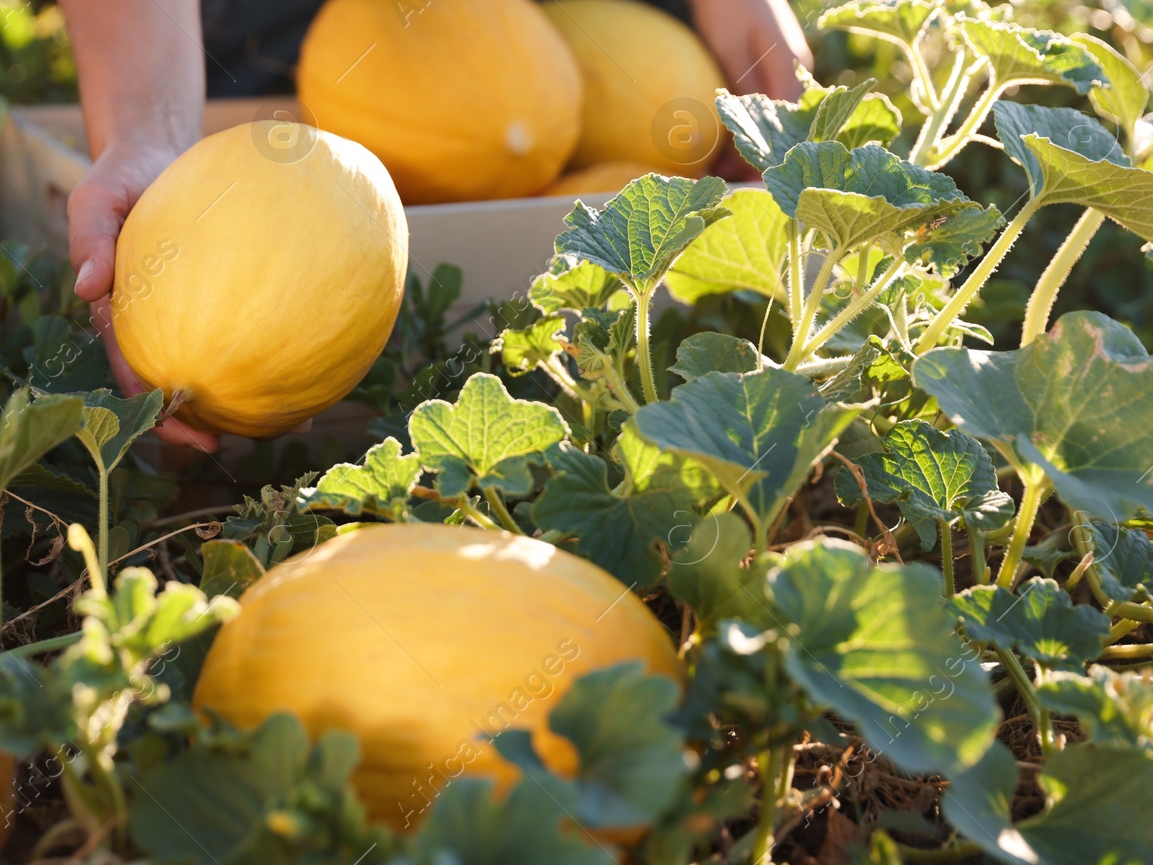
How wide is the melon held in hand near (x=260, y=277), so I know how far to open the claw? Answer in a sentence.

Measured across, the melon held in hand near (x=260, y=277) comes to 15.2cm.

Camera distance of the wooden crate? Tell me briefly.

Measured from the camera, the wooden crate is 121.7cm away.

Camera-to-yellow melon near (x=425, y=649) range? Tell me briefly.

The yellow melon near (x=425, y=649) sits 76.0cm from the camera.

The yellow melon near (x=425, y=649) — real length? Answer in a sentence.

The longest visible dimension of the yellow melon near (x=425, y=649) is 19.9cm.

